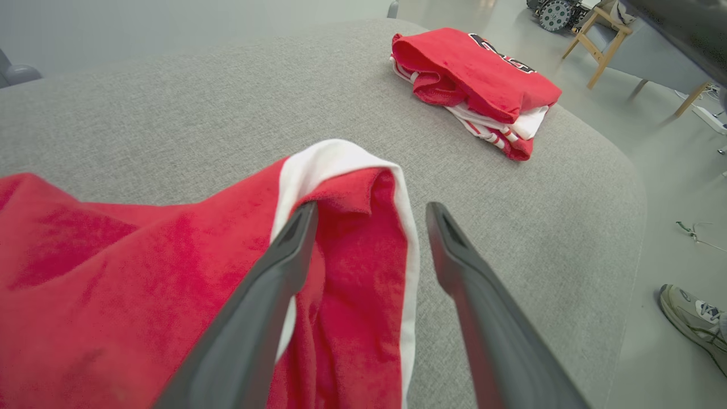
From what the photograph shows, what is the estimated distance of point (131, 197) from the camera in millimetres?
158

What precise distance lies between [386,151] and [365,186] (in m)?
0.134

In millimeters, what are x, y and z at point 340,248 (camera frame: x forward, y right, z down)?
(122, -10, 24)

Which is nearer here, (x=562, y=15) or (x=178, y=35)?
(x=178, y=35)

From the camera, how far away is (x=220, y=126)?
0.689ft

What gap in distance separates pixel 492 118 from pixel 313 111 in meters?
0.170

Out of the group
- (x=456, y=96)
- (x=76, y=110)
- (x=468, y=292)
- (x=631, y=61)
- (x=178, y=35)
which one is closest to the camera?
(x=468, y=292)

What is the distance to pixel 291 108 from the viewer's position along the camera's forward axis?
0.242 metres

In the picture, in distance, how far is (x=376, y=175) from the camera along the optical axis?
108 millimetres

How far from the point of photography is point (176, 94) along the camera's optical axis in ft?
0.744

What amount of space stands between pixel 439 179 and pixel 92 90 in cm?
29.3

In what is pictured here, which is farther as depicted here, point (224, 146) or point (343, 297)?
point (224, 146)

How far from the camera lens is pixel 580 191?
0.276 metres

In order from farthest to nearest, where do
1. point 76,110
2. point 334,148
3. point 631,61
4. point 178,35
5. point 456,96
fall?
point 631,61, point 178,35, point 456,96, point 76,110, point 334,148

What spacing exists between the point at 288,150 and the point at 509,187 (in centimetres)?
19.3

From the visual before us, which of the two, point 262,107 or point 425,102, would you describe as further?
point 425,102

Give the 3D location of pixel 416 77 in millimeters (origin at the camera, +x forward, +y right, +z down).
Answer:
(297, 57, -126)

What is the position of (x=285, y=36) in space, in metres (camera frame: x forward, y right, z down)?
(0.353, -0.099, -0.205)

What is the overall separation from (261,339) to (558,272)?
227mm

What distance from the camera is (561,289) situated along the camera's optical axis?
7.84 inches

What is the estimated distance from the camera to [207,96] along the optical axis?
232 mm

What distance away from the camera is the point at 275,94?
252mm

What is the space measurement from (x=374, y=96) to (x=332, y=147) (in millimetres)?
192
